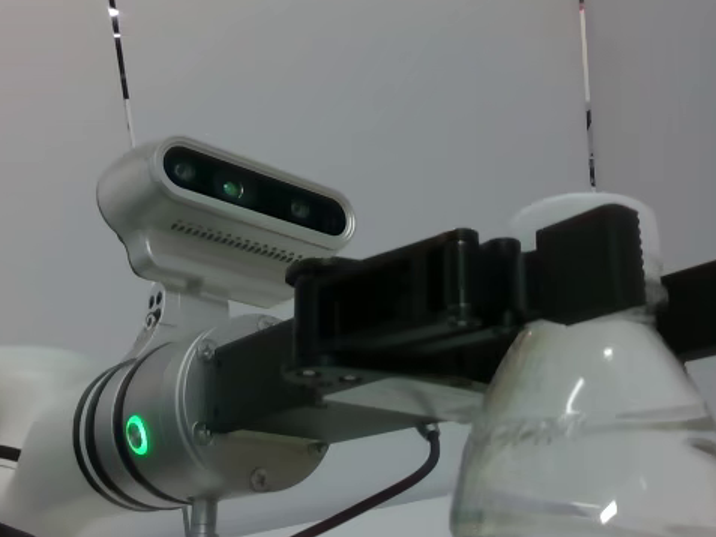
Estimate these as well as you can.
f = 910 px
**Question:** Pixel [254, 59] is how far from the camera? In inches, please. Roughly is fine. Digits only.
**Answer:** 30

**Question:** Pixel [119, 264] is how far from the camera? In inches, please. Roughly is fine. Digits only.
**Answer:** 30

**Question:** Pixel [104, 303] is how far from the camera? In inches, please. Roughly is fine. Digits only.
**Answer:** 30

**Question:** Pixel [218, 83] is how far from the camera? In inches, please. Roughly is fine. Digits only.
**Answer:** 30

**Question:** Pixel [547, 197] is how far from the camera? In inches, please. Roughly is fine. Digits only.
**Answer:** 33

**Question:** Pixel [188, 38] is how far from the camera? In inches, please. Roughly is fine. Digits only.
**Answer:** 30

